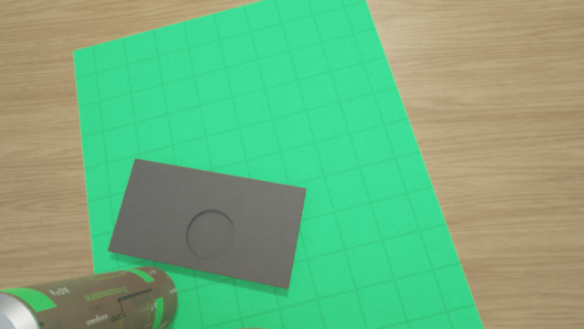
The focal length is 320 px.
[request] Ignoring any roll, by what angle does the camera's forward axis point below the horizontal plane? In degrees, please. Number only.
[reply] 76
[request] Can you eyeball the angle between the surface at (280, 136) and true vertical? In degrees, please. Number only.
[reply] 90
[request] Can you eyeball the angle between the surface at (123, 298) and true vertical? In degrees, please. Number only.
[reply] 0
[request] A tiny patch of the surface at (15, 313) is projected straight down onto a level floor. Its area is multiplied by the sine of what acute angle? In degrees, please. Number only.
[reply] 45
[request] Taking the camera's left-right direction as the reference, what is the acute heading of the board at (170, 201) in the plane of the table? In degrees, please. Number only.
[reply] 11
